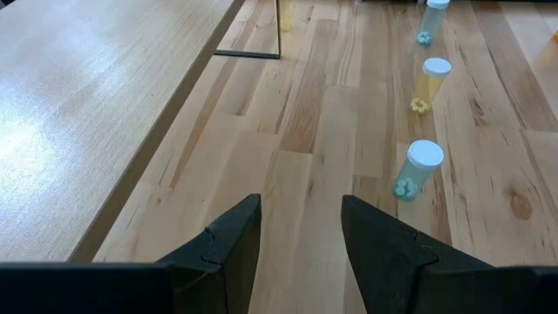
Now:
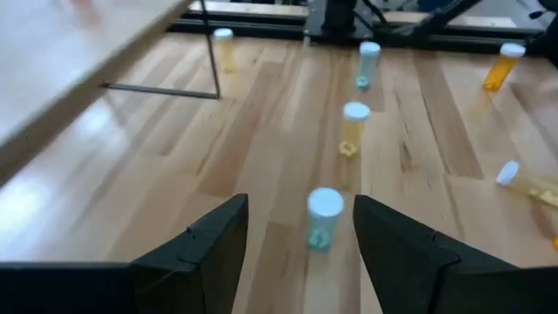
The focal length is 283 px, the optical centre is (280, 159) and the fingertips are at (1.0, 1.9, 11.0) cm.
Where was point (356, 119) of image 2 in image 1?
[437, 75]
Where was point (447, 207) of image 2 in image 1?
[526, 159]
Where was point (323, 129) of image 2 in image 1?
[390, 87]
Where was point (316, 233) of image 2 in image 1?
[401, 184]
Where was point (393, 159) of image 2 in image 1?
[465, 114]
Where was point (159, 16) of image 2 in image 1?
out of view
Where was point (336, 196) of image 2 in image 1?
[435, 146]
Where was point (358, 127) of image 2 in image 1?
[431, 84]
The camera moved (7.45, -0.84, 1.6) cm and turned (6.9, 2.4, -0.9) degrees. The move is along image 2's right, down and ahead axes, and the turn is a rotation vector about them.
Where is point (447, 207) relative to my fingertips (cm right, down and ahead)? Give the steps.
Same point in image 1: (526, 159)
Lens distortion: small
With the camera's turn undone = (526, 159) rotated by (-6.9, -2.4, 0.9) degrees = (507, 196)
Disparity in x = 507 − 447 = 60 px
Pixels from centre = 507 − 280 = 227 px
Depth = (focal length × move right − pixels from centre × move ahead) / disparity = (283 × 7.45 − 227 × 1.6) / 60 = (2108.35 − 363.2) / 60 = 1745.15 / 60 = 29.1 cm
Right of the camera ≈ 17.3 cm
Down from the camera ≈ 5.0 cm
From the fingertips = (right, down, depth) − fingertips = (17.3, 5.0, 29.1) − (1.0, 1.9, 11.0) = (16.3, 3.1, 18.1) cm
If I closed now, would that point be between the fingertips? no
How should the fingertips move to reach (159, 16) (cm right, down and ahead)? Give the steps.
Same point in image 1: out of view, so can't triangulate
Depth by eye ≈ 25.5 cm
Right of the camera ≈ -11.0 cm
Down from the camera ≈ -13.0 cm
From the fingertips = (right, down, depth) − fingertips = (-11.0, -13.0, 25.5) − (1.0, 1.9, 11.0) = (-12.0, -14.9, 14.5) cm
If I closed now, would that point be between the fingertips? no
